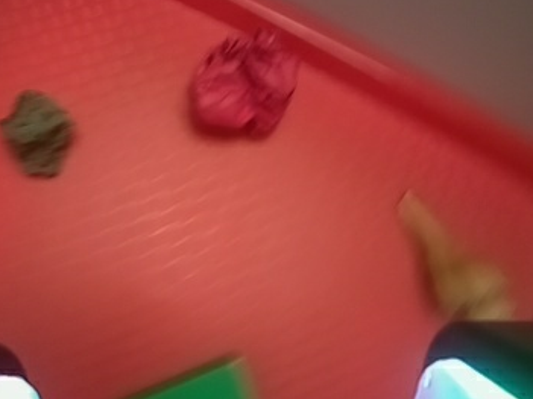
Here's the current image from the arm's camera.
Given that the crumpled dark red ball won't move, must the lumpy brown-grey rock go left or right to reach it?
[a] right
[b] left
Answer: a
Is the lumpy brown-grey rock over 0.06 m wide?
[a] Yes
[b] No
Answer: b
